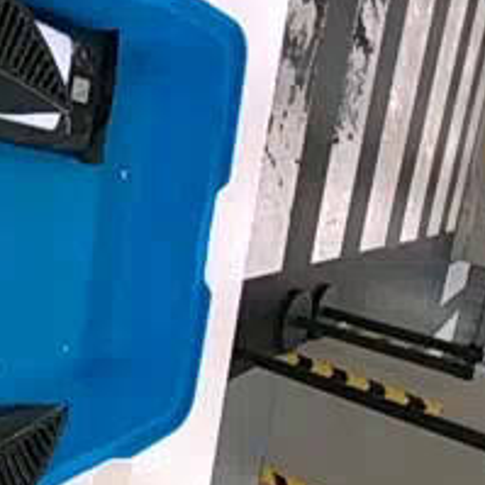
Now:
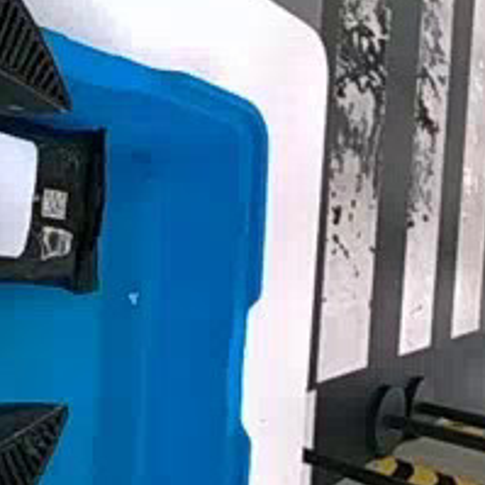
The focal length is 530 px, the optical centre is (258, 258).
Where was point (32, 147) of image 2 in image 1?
[68, 40]
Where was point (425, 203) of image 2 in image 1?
[351, 122]
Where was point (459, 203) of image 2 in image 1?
[382, 125]
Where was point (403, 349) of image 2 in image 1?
[315, 258]
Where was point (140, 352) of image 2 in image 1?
[126, 220]
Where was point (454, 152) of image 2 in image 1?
[384, 74]
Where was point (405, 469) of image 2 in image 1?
[306, 362]
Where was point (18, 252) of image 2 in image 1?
[52, 126]
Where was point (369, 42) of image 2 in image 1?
out of view
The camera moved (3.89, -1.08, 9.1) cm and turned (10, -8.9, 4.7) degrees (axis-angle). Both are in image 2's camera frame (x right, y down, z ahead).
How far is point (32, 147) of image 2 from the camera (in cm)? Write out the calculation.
Match in image 1: (68, 40)
Lens distortion: small
Corrected for the turn = (68, 40) rotated by (-10, 8.9, -4.7) degrees = (152, 160)
Parallax in x = 152 - 32 = 120 px
Pixels from centre = 152 - 258 = -106 px
Depth = (focal length * move right - pixels from centre * move ahead) / parallax = (530 * 3.89 - (-106) * 9.1) / 120 = (2061.7 - (-964.6)) / 120 = 3026.3 / 120 = 25.2 cm
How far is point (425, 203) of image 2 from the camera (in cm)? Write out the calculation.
Match in image 1: (351, 122)
Lens distortion: small
Corrected for the turn = (351, 122) rotated by (-10, 8.9, -4.7) degrees = (427, 204)
Parallax in x = 427 - 425 = 2 px, too small to triangulate
Depth by eye: about 266.4 cm
